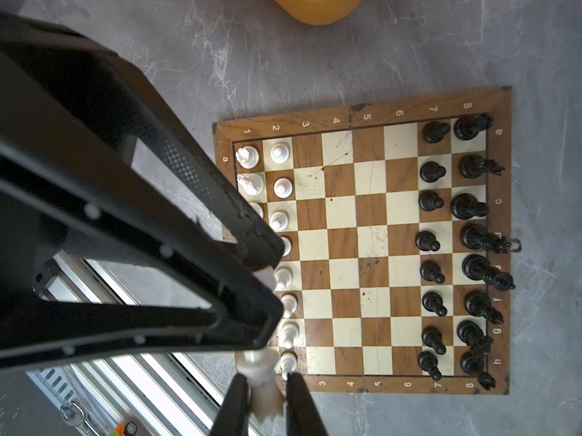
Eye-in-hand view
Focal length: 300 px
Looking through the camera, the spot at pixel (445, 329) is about 26.8 cm away.
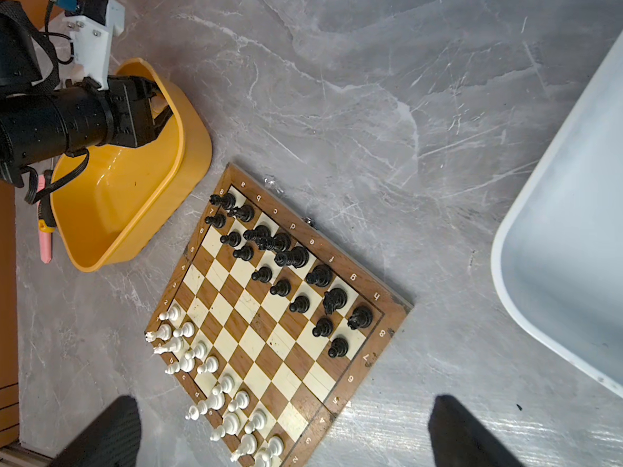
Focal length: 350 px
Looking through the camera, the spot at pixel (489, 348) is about 30.0 cm away.
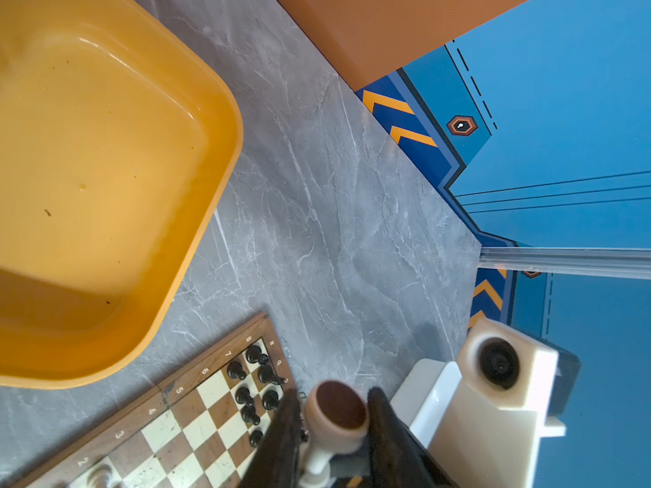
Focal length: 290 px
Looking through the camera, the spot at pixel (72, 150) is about 24.4 cm away.
